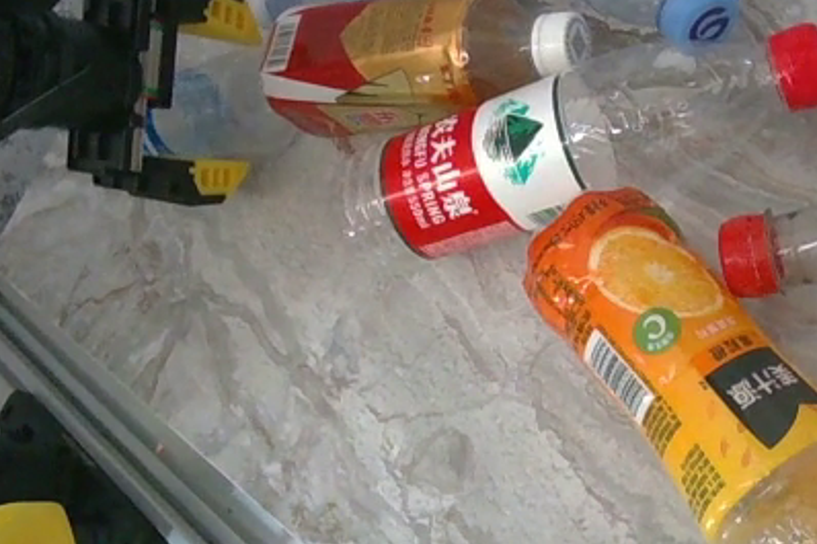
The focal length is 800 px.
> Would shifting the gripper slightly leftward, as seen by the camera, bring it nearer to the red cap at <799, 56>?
no
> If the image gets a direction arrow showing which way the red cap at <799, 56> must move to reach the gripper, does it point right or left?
left
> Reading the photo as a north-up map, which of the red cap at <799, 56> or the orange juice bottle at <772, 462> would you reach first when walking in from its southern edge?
the orange juice bottle
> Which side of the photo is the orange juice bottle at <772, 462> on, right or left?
right
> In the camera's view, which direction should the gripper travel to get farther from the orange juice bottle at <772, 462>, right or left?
left
